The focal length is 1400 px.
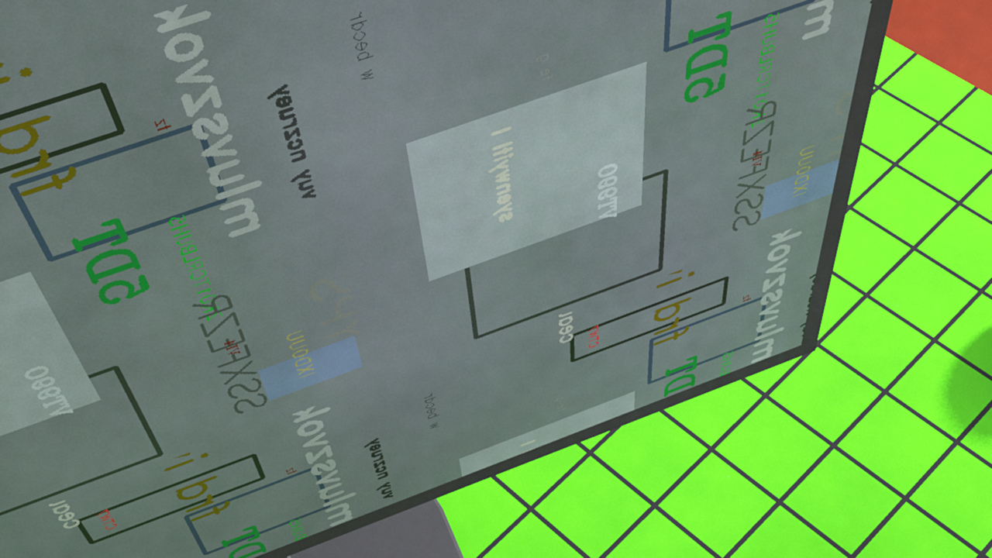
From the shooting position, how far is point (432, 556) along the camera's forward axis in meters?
0.738

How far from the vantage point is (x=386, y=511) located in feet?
1.973

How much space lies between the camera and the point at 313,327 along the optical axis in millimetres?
483

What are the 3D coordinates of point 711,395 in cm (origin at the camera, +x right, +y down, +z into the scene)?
(12.2, 6.6, 79.8)

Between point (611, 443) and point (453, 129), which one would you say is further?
point (611, 443)

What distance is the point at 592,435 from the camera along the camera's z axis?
0.622 meters

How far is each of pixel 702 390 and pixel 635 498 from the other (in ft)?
0.494

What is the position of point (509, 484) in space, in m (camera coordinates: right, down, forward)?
(0.007, 0.113, 0.772)

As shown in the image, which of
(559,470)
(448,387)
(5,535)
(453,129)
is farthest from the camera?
(559,470)

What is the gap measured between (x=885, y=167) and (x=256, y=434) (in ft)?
1.690

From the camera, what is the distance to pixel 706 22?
442 mm

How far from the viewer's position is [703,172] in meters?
0.502

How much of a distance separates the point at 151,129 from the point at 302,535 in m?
0.252

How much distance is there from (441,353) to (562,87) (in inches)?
5.10

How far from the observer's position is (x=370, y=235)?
0.457 metres

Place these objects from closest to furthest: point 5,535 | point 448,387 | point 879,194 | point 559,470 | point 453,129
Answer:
point 453,129
point 5,535
point 448,387
point 559,470
point 879,194

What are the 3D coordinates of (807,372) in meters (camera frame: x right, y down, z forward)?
(0.178, 0.053, 0.803)

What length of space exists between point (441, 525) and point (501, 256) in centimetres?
29.2

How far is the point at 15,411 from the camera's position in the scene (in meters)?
0.455

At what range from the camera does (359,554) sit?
742 millimetres

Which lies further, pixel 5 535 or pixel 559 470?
pixel 559 470

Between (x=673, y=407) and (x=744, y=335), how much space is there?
0.195 meters

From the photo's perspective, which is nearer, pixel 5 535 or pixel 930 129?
pixel 5 535
